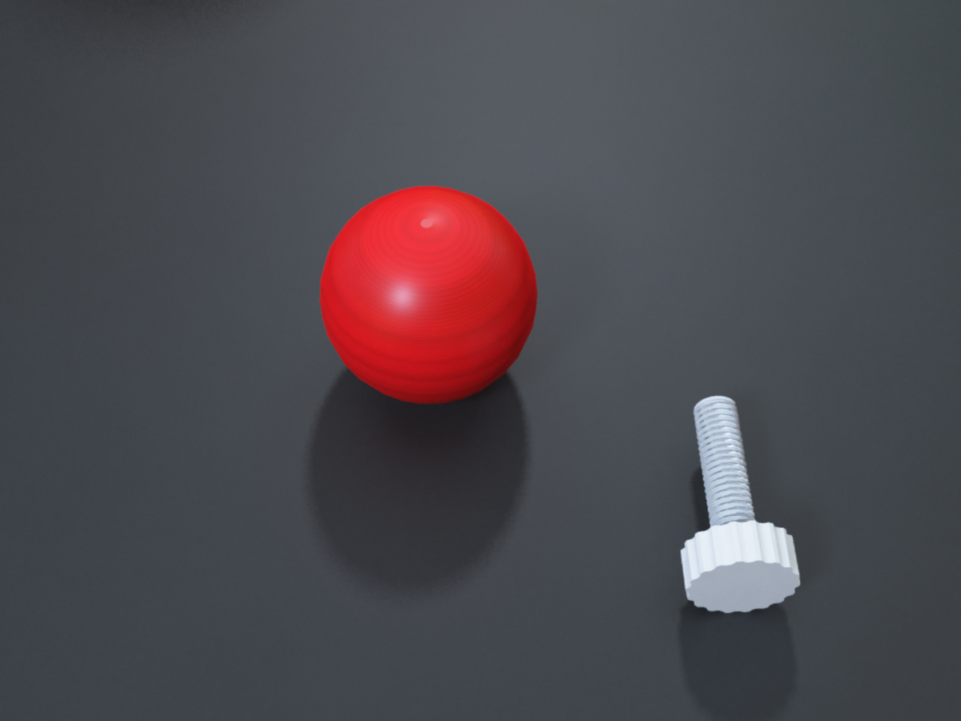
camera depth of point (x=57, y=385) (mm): 281
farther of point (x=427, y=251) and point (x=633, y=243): point (x=633, y=243)
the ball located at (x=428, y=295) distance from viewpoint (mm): 249
